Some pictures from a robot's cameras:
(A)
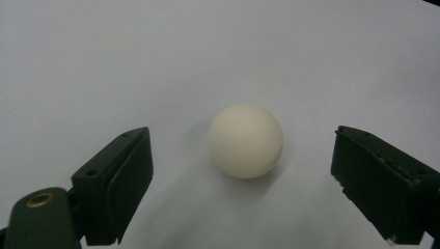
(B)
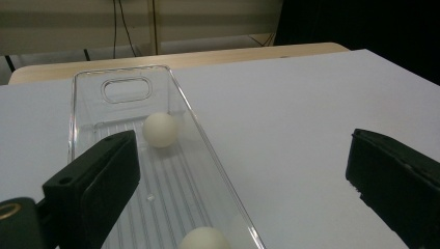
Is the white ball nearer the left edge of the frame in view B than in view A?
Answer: Yes.
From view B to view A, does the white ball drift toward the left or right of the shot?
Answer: Right.
